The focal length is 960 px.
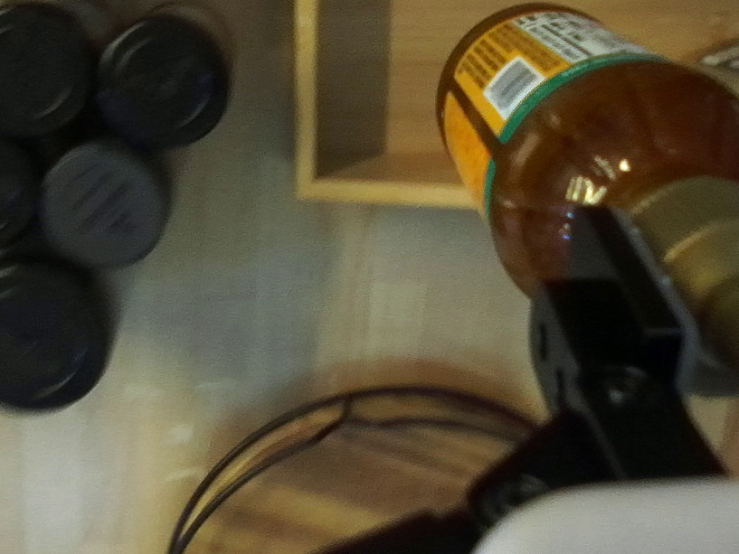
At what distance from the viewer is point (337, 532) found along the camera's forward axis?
47.8 centimetres

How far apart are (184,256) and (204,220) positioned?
0.067 ft

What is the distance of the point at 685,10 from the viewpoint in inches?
17.12

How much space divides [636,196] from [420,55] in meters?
0.275

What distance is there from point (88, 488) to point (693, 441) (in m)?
0.425

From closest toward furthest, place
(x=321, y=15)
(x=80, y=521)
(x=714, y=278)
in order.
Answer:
(x=714, y=278) < (x=321, y=15) < (x=80, y=521)

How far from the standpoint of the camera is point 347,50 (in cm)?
42.1

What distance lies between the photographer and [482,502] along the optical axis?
10.5 cm

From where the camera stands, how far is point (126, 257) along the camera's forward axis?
13.04 inches

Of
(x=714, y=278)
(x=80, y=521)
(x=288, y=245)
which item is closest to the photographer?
(x=714, y=278)

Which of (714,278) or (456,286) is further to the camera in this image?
(456,286)

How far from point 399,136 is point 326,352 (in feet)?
0.374

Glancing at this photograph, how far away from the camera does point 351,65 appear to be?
424mm

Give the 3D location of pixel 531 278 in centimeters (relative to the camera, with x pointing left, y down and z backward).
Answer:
(-3.3, 0.0, -19.6)

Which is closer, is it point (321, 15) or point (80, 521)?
point (321, 15)

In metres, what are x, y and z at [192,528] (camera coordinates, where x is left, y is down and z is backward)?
(0.082, 0.116, -0.440)

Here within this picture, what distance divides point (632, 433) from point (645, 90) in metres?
0.093

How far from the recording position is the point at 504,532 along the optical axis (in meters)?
0.079

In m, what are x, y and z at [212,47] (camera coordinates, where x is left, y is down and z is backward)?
(0.054, -0.078, -0.322)

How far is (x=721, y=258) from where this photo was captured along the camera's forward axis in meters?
0.148

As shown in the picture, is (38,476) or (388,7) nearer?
(388,7)

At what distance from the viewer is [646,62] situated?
0.623ft

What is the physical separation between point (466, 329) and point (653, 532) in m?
0.405
